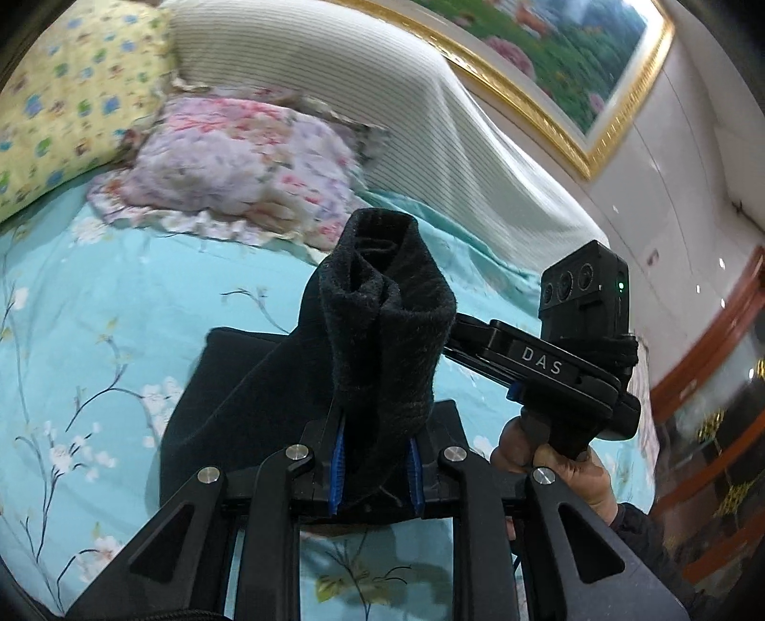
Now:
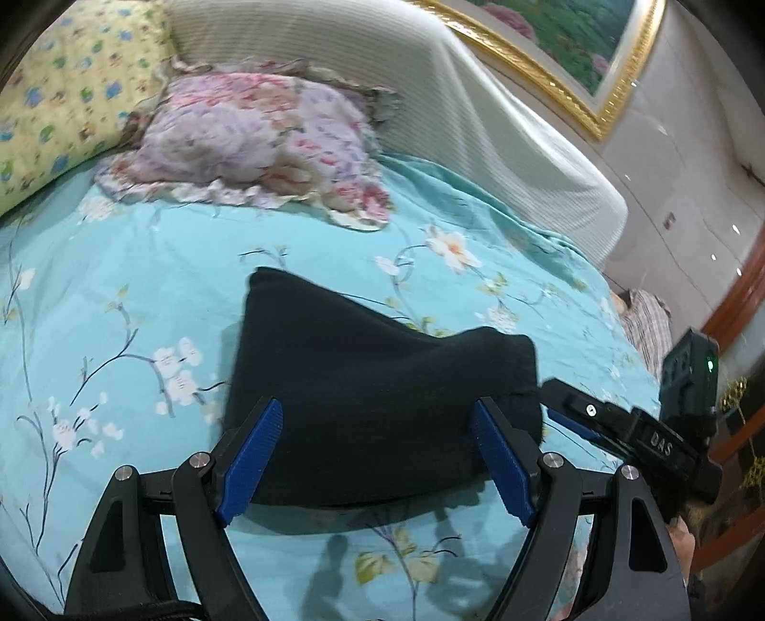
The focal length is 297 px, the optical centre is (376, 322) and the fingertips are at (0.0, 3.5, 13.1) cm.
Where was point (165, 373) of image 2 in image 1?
[152, 409]
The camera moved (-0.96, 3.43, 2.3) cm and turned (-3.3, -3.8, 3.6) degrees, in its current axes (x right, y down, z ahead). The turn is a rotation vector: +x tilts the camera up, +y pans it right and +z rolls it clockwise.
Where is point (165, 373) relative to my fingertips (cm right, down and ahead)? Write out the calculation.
In image 1: (152, 409)
Lens distortion: too large to triangulate
Depth by eye ≈ 18.2 cm
Right of the camera ≈ -16.1 cm
Down from the camera ≈ 3.9 cm
From the fingertips = (right, down, depth) − fingertips = (-16.1, 3.9, 18.2) − (0.0, 3.5, 13.1) = (-16.1, 0.4, 5.1) cm
Is that point where the fingertips would close? no
